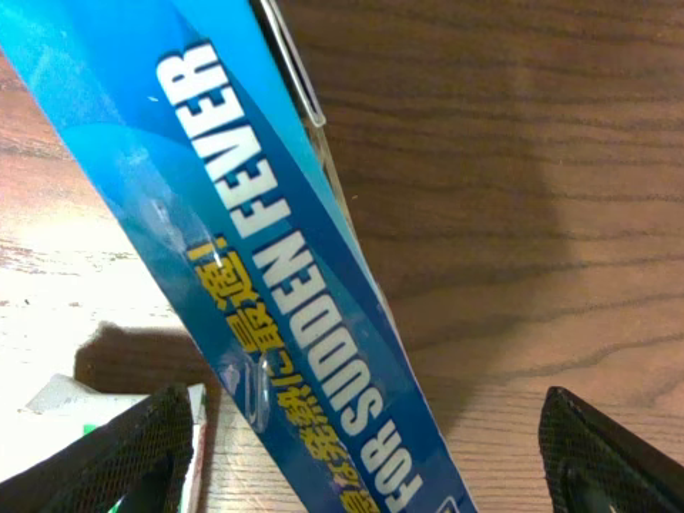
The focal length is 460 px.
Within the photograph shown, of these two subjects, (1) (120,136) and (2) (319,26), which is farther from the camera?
(2) (319,26)

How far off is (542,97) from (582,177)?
32 mm

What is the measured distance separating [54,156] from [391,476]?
0.457ft

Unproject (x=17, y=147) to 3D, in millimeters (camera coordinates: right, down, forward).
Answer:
(-97, -33, 142)

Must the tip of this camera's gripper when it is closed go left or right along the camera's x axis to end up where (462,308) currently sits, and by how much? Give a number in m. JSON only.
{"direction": "right", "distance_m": 0.040}

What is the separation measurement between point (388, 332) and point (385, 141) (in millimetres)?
105

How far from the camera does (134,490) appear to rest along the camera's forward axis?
8.1cm

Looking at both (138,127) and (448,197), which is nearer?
(138,127)

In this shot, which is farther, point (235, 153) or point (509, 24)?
point (509, 24)

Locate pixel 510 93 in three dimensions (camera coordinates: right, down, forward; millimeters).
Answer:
(56, -54, 149)

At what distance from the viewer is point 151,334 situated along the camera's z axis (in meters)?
0.16

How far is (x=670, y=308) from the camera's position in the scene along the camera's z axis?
17.9 centimetres

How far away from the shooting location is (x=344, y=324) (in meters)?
0.05

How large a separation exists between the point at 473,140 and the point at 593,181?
4.8cm

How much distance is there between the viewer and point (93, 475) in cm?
6.5

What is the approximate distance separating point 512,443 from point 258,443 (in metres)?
0.10

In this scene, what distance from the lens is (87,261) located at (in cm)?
15.4

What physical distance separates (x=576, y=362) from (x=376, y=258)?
0.312 ft

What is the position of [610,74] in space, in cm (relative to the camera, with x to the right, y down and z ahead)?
(9.1, -6.1, 15.0)

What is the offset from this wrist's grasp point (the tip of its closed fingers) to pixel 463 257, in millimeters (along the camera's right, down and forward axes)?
(39, -34, 70)

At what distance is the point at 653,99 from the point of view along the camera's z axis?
0.15 metres

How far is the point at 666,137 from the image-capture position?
15.8cm

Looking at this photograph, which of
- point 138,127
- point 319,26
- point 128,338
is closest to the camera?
point 138,127

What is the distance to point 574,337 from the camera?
0.18 m

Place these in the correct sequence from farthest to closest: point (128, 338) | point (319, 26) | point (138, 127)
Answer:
point (128, 338), point (319, 26), point (138, 127)

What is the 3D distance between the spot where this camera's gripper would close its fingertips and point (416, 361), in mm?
84

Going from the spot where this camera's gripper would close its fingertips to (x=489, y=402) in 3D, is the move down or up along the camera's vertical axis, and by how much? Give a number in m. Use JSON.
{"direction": "down", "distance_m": 0.025}
